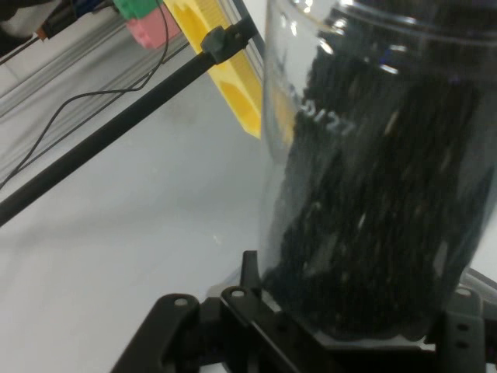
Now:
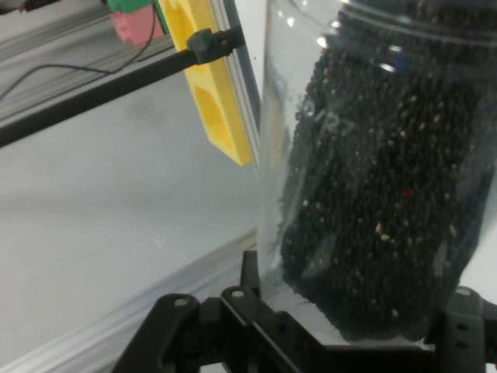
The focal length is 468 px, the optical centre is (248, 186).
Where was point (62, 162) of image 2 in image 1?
[112, 178]
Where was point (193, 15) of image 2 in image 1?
[203, 13]
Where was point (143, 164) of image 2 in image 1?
[186, 165]
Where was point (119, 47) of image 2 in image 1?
[142, 53]
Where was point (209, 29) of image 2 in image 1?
[220, 27]
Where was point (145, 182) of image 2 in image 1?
[192, 182]
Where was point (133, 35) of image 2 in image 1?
[151, 39]
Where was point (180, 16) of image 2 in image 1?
[191, 16]
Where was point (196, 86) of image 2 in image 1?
[221, 82]
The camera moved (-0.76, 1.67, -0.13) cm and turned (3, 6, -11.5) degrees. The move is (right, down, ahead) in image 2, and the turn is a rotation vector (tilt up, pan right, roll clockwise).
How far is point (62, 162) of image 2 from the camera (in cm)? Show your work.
Match in image 1: (112, 178)
Lens distortion: small
Without the rotation = (112, 178) rotated by (-3, -6, 11.5) degrees = (60, 170)
Disparity in y = 170 - 162 = 8 px, too small to triangulate
Estimated depth ≈ 104.4 cm
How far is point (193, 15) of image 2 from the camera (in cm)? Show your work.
Match in image 1: (203, 13)
Lens distortion: small
Without the rotation = (203, 13) rotated by (-3, -6, 11.5) degrees = (187, 28)
Disparity in y = 28 - 15 = 13 px
Pixels from centre = 28 - 186 = -158 px
Depth = (focal length · move down - pixels from centre · move ahead) / disparity = (468 · 1.67 - (-158) · (-0.13)) / 13 = (781.56 - 20.54) / 13 = 761.02 / 13 = 58.5 cm
